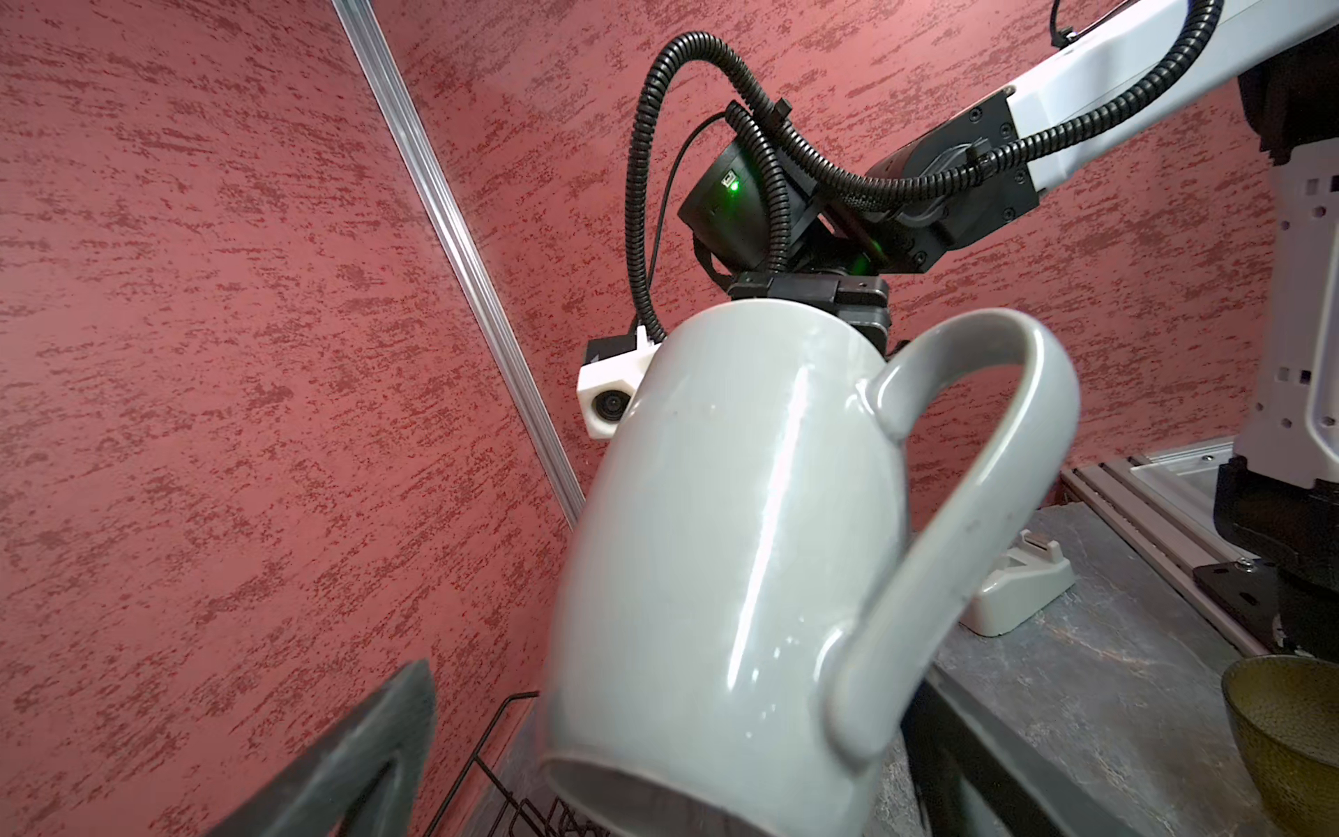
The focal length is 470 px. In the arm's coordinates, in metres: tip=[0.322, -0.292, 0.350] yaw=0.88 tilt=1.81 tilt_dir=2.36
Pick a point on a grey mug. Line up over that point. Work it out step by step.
Grey mug: pixel (724, 543)
Going straight down, the gripper lands at: (660, 688)
Gap right in the picture ≈ 0.023 m
Gap up in the picture ≈ -0.009 m (as if seen from straight overhead; perspective puts the point's pixel above the landing spot)
Picture right, in the arm's axes = (cos(yaw), sin(yaw)) = (cos(0.88), sin(0.88)) = (0.637, 0.771)
Picture up, in the arm's axes = (-sin(yaw), cos(yaw)) = (-0.771, 0.637)
Move = gap right × picture right + gap up × picture up = 0.023 × (0.637, 0.771) + (-0.009) × (-0.771, 0.637) = (0.022, 0.012) m
Goal = tip + move = (0.322, -0.292) + (0.022, 0.012) = (0.344, -0.280) m
Distance to move = √(0.022² + 0.012²) = 0.025 m
Lined up before moving (within 0.02 m)? 0.025 ≥ 0.02, so no
